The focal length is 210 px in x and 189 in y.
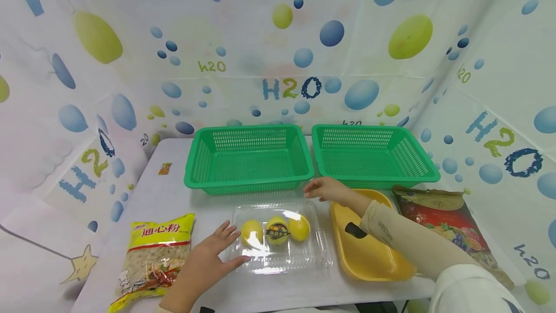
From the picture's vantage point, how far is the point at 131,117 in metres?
0.670

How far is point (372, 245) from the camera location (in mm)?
484

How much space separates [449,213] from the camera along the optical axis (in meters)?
0.572

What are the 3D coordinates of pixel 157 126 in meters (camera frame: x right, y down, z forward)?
(-0.488, -0.126, 0.800)

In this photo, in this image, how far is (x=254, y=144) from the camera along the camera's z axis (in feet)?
2.655

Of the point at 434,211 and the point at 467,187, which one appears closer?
the point at 434,211

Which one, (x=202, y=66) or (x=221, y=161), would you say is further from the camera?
(x=221, y=161)

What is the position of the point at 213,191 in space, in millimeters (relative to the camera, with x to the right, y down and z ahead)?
(-208, 117, 613)

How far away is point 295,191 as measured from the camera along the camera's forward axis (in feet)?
2.067

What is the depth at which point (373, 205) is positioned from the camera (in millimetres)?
389

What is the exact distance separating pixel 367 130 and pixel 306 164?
32.1 centimetres

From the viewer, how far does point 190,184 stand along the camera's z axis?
1.720ft

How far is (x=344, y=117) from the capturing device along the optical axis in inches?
32.41

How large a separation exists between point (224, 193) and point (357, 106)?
590mm

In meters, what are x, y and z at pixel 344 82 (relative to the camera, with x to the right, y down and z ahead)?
(0.205, -0.274, 0.702)

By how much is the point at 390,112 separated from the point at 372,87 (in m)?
0.145

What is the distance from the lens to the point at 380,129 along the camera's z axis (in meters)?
0.768

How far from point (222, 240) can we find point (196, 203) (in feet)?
0.890

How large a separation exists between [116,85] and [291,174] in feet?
1.981

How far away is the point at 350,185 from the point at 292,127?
0.944 feet

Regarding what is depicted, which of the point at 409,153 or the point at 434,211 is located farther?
the point at 409,153
